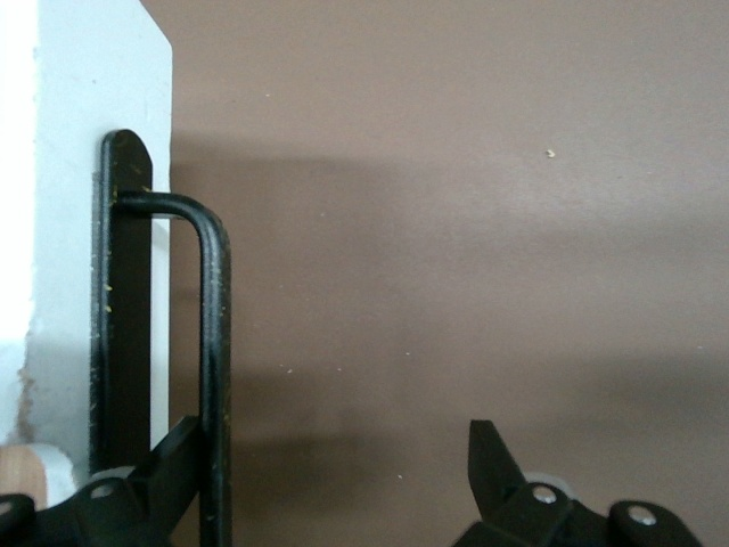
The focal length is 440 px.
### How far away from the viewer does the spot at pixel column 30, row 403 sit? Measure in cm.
12.1 cm.

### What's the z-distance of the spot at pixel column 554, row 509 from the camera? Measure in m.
0.099 m.

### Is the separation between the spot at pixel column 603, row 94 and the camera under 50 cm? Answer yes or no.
Yes.

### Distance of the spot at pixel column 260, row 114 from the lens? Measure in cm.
29.7 cm.

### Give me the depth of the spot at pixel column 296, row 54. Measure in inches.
11.8 in.

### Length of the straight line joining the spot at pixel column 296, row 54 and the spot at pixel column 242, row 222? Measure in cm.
12.1 cm.

